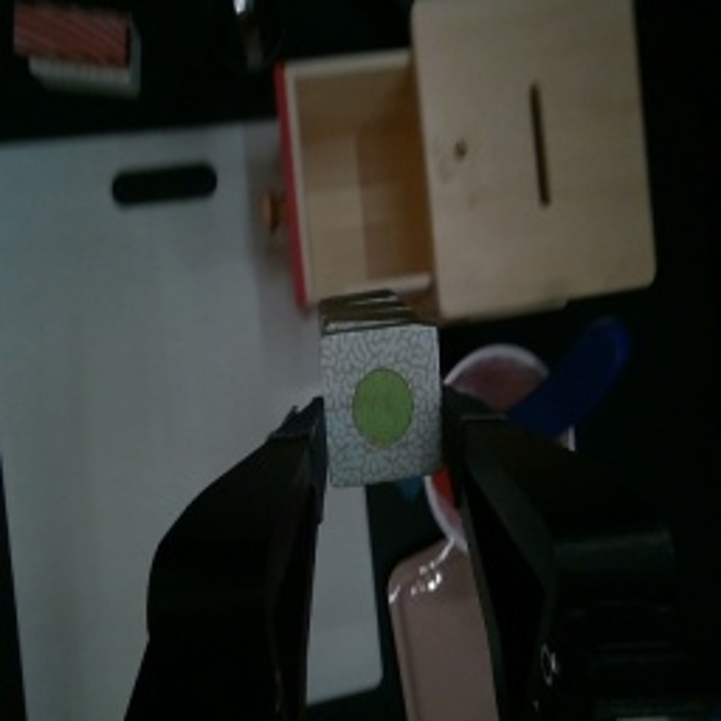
Operator: How much distance separates the camera from the surface at (553, 578)? In inches, please. Just the number.
Robot: 2.9
Operator: camera to the surface at (539, 502) distance pls
In inches, please. Just the number.
Robot: 3.1
Operator: Depth estimate for the surface at (299, 454), please. In inches, please. Just the number.
Robot: 4.0
Operator: Depth ordering question: the surface at (561, 697) in front of the surface at (483, 435) relative to the camera? Yes or no?
Robot: Yes.
